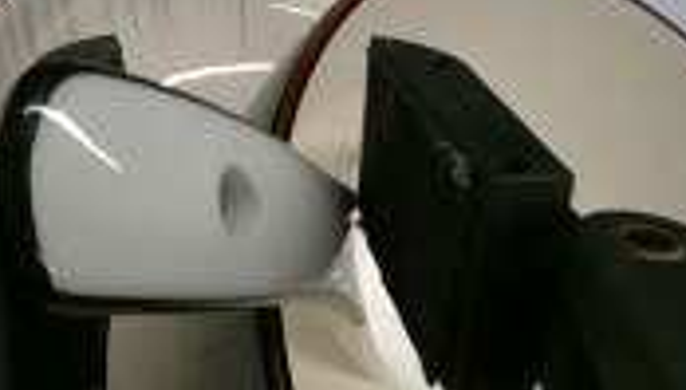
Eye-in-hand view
* **which farther the spot at pixel column 404, row 131 or the spot at pixel column 128, row 368:** The spot at pixel column 128, row 368.
* **cream bowl in view:** Yes.
